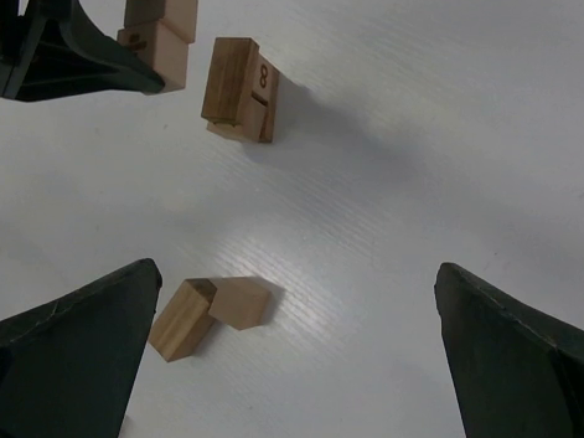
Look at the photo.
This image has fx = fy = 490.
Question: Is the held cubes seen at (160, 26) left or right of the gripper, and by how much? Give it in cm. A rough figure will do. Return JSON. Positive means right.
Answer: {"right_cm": -8}

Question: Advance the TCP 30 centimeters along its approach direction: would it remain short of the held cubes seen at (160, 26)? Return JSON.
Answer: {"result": false}

